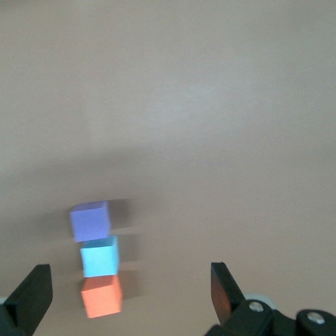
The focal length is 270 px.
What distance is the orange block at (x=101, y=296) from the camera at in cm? 52.4
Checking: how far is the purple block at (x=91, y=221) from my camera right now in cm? 50.1
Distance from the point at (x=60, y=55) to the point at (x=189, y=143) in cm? 30.8
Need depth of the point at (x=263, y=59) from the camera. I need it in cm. 55.1
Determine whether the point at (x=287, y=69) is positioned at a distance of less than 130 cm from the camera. Yep.
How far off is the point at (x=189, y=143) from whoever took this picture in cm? 56.1
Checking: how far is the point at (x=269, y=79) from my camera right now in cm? 55.7
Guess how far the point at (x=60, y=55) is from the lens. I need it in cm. 51.4
